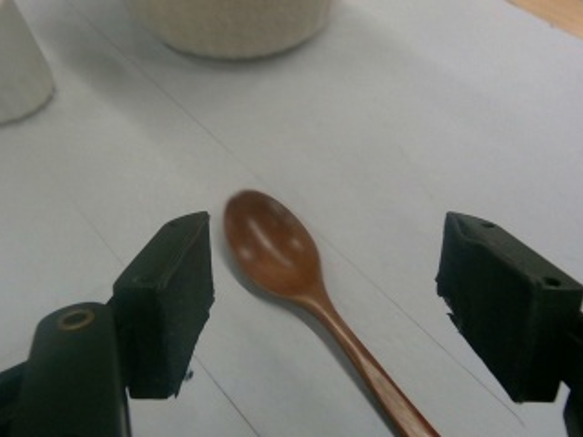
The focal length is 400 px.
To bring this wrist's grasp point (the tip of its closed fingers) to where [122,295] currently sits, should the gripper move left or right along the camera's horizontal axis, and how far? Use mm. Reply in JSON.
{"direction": "left", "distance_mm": 38}

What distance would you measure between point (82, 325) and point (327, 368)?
148 mm

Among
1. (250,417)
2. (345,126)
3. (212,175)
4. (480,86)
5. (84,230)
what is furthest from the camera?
(480,86)

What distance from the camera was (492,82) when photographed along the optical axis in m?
0.300

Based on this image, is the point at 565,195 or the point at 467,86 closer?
the point at 565,195

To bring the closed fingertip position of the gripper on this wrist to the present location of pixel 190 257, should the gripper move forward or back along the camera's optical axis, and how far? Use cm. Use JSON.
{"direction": "back", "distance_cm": 2.9}

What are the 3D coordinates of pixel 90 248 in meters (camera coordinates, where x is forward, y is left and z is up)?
(0.216, 0.110, -0.016)

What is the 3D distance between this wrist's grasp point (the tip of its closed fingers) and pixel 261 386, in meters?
0.107

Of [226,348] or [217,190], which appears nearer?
[226,348]

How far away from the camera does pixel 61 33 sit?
0.998ft

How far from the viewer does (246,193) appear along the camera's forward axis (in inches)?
8.57

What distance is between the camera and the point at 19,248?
214 mm

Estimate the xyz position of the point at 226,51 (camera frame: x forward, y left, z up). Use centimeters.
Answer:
(27.2, 4.5, 11.5)

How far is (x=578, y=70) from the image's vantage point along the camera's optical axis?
31.1cm

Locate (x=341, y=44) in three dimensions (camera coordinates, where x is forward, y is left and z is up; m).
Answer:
(0.312, -0.039, 0.137)

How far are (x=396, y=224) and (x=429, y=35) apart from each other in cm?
18.5

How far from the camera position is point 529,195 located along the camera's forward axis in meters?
0.251

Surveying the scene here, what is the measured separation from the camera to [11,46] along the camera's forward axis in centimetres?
22.4

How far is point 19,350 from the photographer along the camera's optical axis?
7.42 inches

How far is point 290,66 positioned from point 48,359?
10.88 inches

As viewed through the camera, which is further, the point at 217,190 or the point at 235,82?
the point at 235,82

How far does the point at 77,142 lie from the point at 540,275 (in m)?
0.262

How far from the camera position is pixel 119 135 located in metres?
0.255

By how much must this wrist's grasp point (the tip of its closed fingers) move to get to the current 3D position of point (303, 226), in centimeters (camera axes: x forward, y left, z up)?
(10.3, 0.2, 0.2)

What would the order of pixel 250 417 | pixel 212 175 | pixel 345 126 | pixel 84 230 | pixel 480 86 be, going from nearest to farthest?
pixel 250 417
pixel 84 230
pixel 212 175
pixel 345 126
pixel 480 86

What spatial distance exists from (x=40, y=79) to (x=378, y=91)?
8.92 inches

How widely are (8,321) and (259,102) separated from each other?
19.5 centimetres
